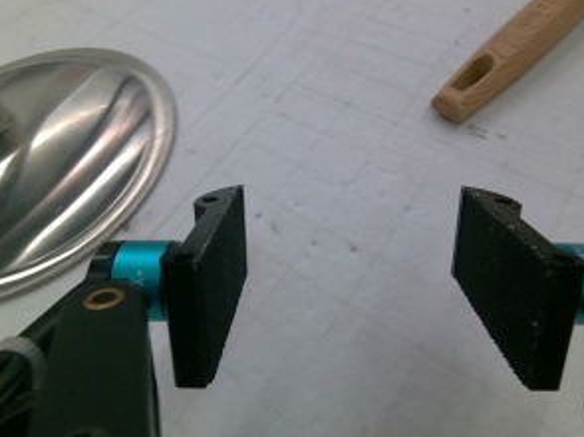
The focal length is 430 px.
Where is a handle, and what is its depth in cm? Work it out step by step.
Location: (563, 4)
Edges: (514, 19), (544, 53)
Size in the image = √((544 − 514)² + (53 − 19)²) = 45 px
Actual size ≈ 2.0 cm
Distance = focal length × actual size ÷ size in the image = 430 × 2.0 ÷ 45 = 19.1 cm
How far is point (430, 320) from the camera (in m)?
0.141
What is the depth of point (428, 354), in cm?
13.5
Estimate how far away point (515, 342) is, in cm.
8.0
